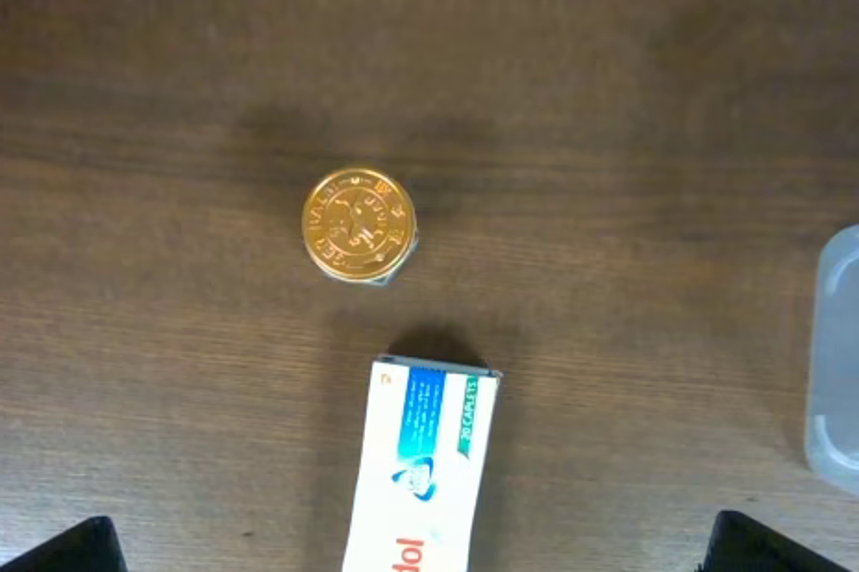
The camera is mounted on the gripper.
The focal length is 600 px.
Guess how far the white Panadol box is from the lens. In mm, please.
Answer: 227
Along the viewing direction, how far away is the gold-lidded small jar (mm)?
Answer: 208
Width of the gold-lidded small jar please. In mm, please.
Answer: 39
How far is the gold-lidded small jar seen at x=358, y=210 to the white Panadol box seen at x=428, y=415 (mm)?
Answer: 80
